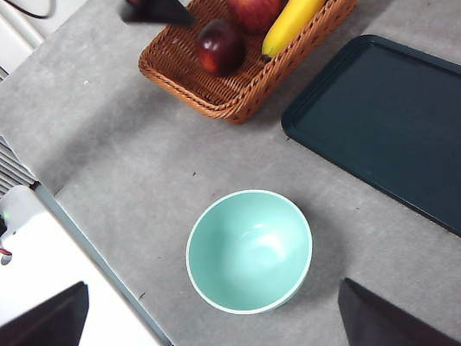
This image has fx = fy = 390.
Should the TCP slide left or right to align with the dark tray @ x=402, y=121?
Right
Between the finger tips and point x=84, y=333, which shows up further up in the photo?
The finger tips
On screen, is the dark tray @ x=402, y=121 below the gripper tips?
No
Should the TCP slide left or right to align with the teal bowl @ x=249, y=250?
Right
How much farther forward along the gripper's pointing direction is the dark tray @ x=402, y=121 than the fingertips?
31.1 centimeters
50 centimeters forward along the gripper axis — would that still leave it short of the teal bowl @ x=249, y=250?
No
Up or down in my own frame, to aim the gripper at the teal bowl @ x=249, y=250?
Down
